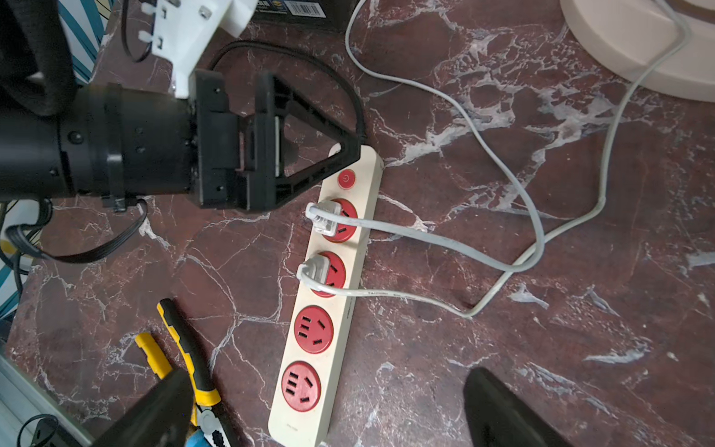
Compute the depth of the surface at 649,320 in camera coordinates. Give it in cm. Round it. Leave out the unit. 23
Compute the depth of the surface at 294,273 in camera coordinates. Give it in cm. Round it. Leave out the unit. 31
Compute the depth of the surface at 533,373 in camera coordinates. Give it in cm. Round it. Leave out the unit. 24
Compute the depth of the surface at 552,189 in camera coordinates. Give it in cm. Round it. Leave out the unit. 25
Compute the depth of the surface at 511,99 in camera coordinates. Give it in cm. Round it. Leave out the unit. 27
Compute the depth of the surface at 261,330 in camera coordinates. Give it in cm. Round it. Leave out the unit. 31
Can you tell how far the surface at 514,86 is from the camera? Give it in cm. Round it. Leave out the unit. 27
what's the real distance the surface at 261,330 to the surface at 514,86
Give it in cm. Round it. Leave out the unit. 32
